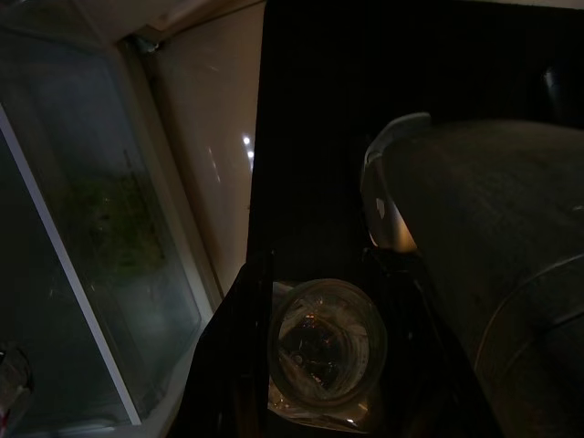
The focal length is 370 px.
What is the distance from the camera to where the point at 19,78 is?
15.10 inches

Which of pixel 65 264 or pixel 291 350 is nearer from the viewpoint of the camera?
pixel 291 350

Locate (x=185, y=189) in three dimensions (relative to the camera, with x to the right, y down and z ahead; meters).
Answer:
(-0.203, -0.062, 0.680)

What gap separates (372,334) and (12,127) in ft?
1.414

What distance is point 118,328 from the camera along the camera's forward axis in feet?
1.467

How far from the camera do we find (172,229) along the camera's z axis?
2.061ft

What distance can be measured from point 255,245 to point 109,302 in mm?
314

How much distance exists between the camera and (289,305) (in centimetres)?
8.8

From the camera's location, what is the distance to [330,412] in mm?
80

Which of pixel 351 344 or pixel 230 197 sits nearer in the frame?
pixel 351 344

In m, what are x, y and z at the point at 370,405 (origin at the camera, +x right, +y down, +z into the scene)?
(0.017, 0.041, 0.082)

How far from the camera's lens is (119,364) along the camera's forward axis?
0.437 meters

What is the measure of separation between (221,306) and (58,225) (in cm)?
39.3

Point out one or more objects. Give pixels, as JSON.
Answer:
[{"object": "glass jar", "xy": [328, 350]}]

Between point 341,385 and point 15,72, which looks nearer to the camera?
point 341,385

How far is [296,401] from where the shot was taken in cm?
8.1

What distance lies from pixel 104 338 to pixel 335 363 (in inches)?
16.55

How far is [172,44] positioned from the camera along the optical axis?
606 mm
